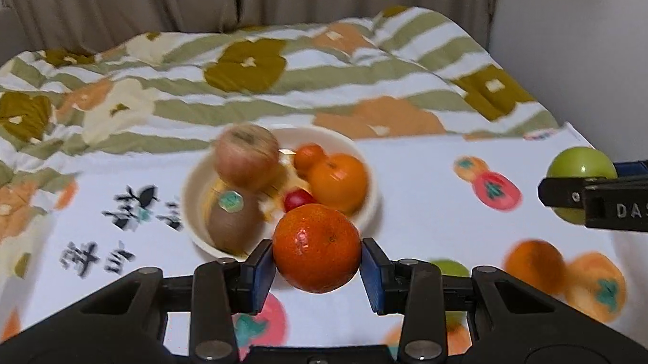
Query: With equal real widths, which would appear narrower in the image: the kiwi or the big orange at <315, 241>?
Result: the kiwi
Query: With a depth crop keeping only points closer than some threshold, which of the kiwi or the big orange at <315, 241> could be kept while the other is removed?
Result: the big orange
